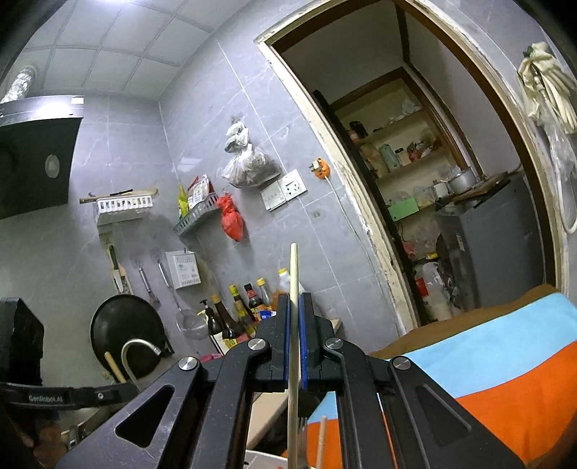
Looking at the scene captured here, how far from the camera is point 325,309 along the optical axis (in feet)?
2.57

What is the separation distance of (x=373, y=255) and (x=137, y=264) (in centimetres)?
88.7

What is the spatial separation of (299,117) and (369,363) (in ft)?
2.60

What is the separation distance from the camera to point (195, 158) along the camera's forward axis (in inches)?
37.86

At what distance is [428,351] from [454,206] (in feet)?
3.42

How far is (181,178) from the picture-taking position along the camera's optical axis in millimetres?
1031

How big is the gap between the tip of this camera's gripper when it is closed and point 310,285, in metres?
0.68

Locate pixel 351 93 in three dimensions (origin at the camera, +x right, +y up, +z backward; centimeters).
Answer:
(55.0, 135.7, -161.6)

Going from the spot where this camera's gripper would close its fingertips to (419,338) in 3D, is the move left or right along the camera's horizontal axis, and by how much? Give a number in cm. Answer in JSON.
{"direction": "right", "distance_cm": 27.6}

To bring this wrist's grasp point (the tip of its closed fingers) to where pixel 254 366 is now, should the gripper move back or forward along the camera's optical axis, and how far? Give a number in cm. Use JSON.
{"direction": "back", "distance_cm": 5.9}

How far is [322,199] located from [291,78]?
496mm

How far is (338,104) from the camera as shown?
1698mm

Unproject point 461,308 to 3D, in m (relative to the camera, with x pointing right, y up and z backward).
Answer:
(1.324, -0.504, -1.276)

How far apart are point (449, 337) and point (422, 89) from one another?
196.1 cm

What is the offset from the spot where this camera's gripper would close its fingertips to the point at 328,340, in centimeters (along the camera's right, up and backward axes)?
(1.4, -0.1, 5.0)

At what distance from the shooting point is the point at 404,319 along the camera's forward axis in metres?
0.66

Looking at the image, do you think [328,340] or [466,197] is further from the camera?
[466,197]

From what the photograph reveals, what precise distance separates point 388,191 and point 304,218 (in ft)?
4.54

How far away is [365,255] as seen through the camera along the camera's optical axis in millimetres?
687

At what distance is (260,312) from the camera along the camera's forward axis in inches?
33.05

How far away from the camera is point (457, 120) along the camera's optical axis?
1.11 metres

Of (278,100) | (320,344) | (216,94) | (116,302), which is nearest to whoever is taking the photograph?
(320,344)

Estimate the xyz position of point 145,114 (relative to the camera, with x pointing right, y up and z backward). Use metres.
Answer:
(-0.881, 0.785, -0.965)

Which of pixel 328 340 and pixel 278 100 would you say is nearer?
pixel 328 340

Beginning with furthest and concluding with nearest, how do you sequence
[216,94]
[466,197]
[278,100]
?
[466,197]
[216,94]
[278,100]

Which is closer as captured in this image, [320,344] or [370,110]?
[320,344]

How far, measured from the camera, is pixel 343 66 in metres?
1.48
